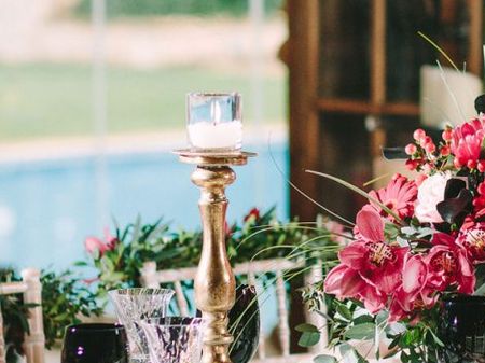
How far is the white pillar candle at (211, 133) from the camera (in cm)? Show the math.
Opposite edges: (187, 136), (242, 135)
True size ≈ 6.9 cm
Apparent size = √((242 − 187)² + (136 − 135)²) = 55 px
Focal length ≈ 2750 px
Depth = focal length × true size ÷ apparent size = 2750 × 6.9 ÷ 55 = 345.0 cm
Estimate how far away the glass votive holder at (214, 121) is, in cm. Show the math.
Opposite edges: (214, 92), (214, 150)
True size ≈ 7.1 cm
Apparent size = 150 − 92 = 58 px
Depth = focal length × true size ÷ apparent size = 2750 × 7.1 ÷ 58 = 336.6 cm
